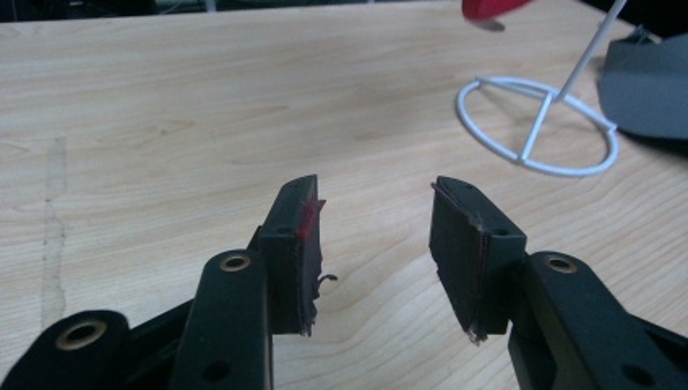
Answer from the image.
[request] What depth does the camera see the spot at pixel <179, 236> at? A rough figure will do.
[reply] 8 inches.
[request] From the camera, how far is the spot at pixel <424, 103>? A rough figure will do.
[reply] 12 inches.
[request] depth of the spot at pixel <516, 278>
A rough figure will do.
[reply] 3 inches.
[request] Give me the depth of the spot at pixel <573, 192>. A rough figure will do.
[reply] 10 inches.
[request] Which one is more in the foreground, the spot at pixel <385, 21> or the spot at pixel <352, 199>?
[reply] The spot at pixel <352, 199>.
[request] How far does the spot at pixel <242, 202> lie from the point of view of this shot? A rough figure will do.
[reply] 8 inches.
